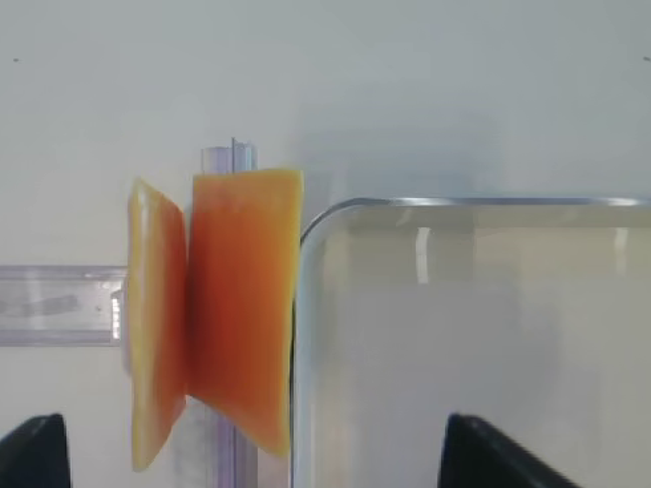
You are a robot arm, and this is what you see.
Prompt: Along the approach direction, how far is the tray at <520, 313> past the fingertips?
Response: around 6.0 inches

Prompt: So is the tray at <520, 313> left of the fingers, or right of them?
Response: right

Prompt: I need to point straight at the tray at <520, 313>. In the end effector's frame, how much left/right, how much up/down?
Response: right by 4.6 inches, down by 1.6 inches

